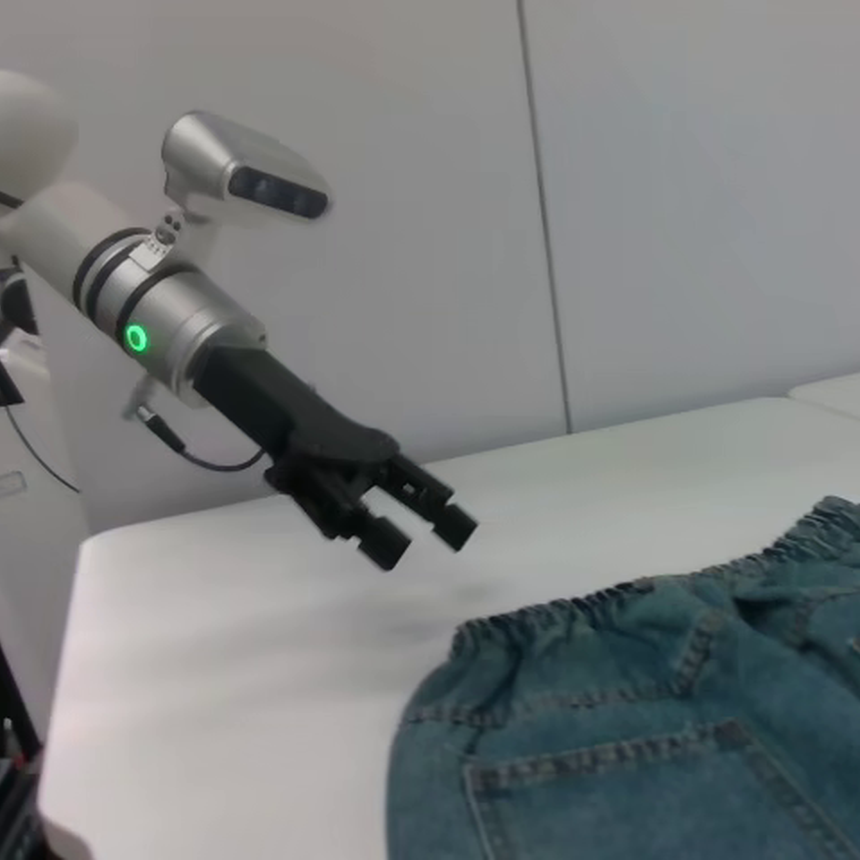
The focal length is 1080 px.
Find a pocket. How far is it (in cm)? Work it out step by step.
Position in the image: (699, 792)
Endpoints: (468, 791), (799, 791)
Size in the image = 799 - 468 = 331 px
Physical size ≈ 12.9 cm
Depth = focal length · physical size / size in the image = 1080 · 12.9 / 331 = 42.1 cm
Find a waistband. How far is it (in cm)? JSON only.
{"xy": [837, 524], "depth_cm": 63.7}
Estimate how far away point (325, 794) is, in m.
0.447
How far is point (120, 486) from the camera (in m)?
0.851
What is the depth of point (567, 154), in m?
0.888
